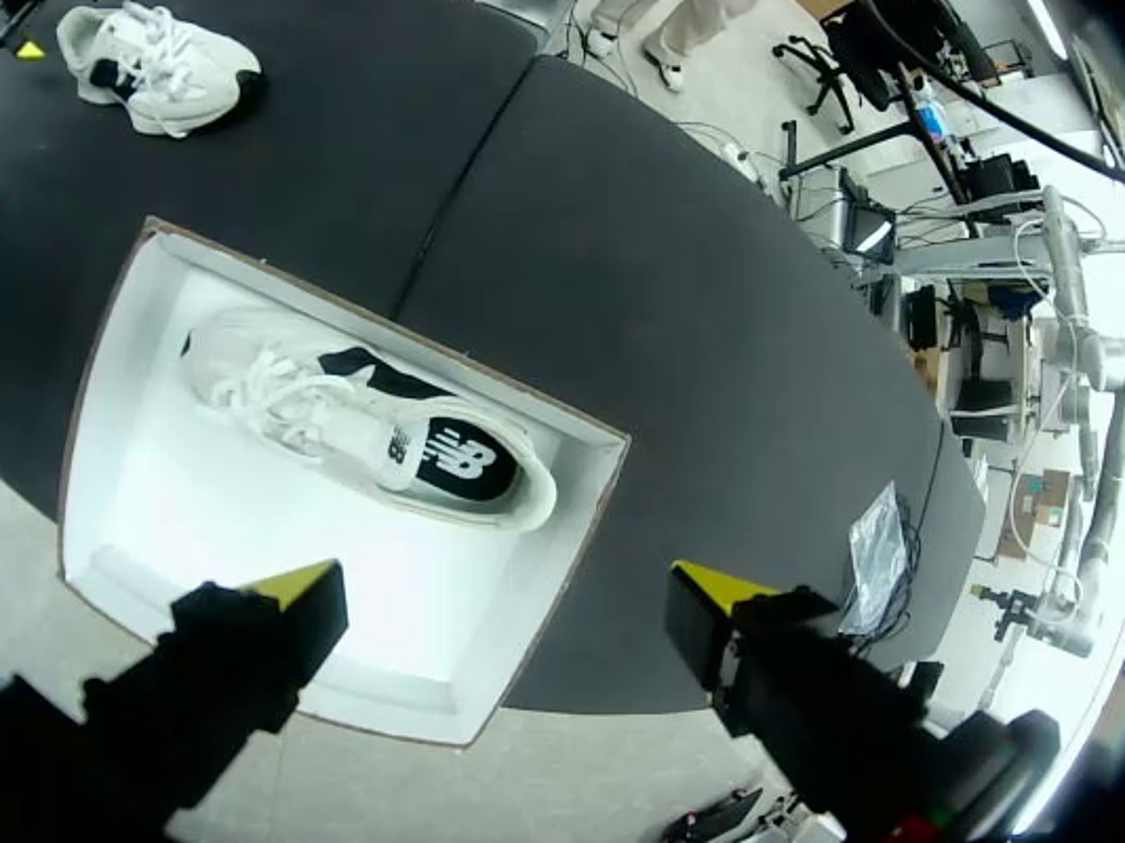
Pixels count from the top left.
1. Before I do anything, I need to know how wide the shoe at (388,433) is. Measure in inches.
3.2
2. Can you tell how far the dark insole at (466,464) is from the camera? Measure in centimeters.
33.3
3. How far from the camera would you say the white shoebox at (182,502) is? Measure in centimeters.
31.0
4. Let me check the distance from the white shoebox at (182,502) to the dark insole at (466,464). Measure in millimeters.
257
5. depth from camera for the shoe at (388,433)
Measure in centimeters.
27.6
